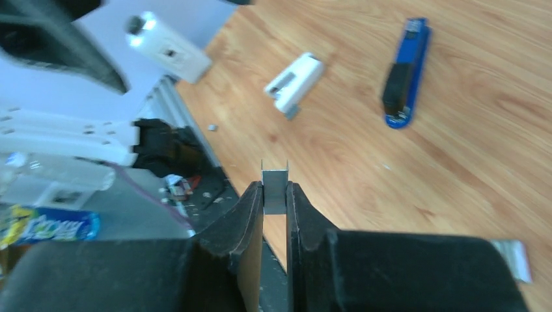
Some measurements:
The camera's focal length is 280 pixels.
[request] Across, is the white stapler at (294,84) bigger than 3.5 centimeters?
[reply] Yes
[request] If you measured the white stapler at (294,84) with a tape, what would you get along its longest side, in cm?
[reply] 10.4
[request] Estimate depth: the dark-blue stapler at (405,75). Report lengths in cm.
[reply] 34.2
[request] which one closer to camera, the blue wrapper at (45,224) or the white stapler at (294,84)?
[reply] white stapler
